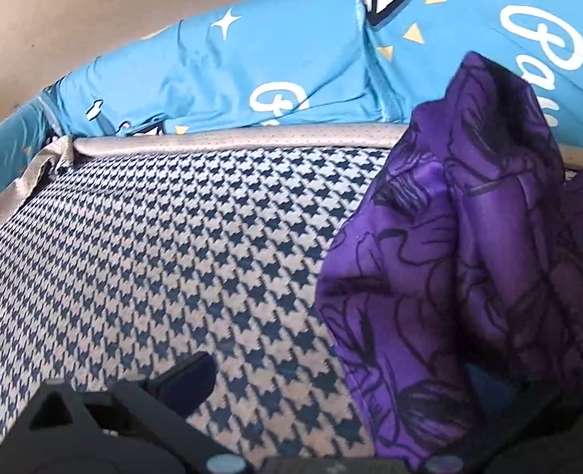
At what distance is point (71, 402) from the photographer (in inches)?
2.90

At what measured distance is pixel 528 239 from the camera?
0.11 metres

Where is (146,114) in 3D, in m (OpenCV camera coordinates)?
(-0.233, -0.196, 0.534)

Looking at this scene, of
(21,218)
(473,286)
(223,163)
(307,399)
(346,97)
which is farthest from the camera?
(21,218)

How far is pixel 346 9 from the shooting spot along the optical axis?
0.33 meters

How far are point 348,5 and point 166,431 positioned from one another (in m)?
0.40

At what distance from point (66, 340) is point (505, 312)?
0.34 meters

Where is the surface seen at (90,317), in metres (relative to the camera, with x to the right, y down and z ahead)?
(-0.187, 0.069, 0.299)

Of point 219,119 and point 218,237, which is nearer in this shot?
point 218,237

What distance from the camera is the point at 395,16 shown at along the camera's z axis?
31.1cm

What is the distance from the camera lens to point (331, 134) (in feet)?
1.25

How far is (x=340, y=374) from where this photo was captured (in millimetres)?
198

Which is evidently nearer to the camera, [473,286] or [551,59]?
[473,286]

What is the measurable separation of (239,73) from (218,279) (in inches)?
11.00

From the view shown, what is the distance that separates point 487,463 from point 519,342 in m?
0.06

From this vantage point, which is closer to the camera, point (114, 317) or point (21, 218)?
point (114, 317)

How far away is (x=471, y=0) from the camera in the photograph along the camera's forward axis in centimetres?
26.8

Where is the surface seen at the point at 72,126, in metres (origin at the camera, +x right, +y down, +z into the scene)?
(-0.466, -0.239, 0.655)

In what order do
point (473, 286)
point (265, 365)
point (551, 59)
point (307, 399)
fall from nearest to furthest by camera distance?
point (473, 286) < point (307, 399) < point (265, 365) < point (551, 59)

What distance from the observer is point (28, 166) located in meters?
0.60

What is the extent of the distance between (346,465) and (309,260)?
0.21 m

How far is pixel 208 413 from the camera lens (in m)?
0.20

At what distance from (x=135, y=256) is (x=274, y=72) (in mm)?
257
